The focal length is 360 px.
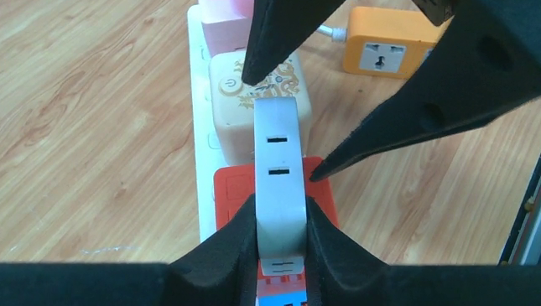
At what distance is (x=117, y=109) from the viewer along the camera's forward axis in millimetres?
320

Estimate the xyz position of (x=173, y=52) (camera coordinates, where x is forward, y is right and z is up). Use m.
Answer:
(0.347, -0.091, 0.095)

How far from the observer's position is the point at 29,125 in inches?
12.48

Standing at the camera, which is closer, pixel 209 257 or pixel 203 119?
pixel 209 257

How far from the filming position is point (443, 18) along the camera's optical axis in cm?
13.2

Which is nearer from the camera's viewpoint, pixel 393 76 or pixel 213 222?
pixel 213 222

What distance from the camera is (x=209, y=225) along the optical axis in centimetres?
23.9

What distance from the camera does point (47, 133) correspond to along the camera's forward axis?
312mm

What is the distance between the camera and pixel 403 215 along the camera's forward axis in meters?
0.263

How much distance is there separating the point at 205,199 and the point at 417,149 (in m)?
0.170

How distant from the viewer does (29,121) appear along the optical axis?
31.9 cm

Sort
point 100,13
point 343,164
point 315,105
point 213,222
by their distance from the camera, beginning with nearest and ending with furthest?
point 343,164, point 213,222, point 315,105, point 100,13

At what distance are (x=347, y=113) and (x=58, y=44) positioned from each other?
286 mm

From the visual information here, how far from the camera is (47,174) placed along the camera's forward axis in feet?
0.966

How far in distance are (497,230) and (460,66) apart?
0.755ft

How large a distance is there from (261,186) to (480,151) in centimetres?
23.7

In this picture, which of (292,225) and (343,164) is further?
(343,164)

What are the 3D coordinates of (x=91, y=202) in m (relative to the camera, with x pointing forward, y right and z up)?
(0.282, -0.136, -0.038)

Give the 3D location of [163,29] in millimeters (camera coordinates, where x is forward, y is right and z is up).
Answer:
(360, -105, 121)

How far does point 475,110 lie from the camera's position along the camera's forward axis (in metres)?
0.079

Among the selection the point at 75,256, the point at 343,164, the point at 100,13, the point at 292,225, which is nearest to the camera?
the point at 292,225

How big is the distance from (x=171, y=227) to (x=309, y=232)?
185mm

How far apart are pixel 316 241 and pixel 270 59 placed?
0.315 feet
